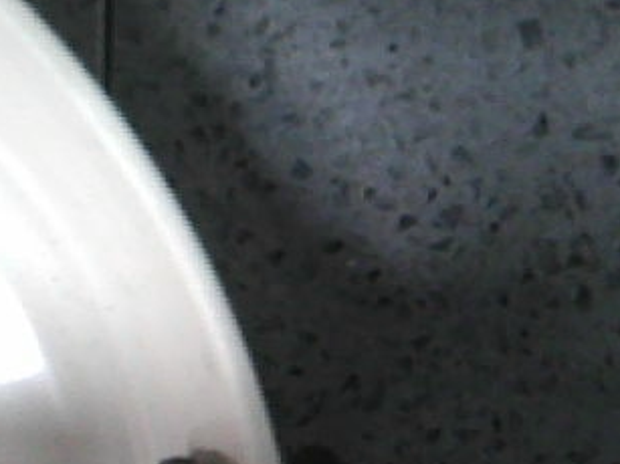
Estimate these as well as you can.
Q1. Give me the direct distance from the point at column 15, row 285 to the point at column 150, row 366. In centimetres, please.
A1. About 2.1 cm apart.

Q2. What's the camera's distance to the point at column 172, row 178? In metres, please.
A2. It's 0.130 m away.

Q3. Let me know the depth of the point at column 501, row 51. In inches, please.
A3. I'd say 5.1 in.

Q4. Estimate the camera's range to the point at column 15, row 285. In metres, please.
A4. Its depth is about 0.120 m.

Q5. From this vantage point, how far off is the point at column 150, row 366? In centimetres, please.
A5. Looks like 11.3 cm.

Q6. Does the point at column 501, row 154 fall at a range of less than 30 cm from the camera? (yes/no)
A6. Yes.

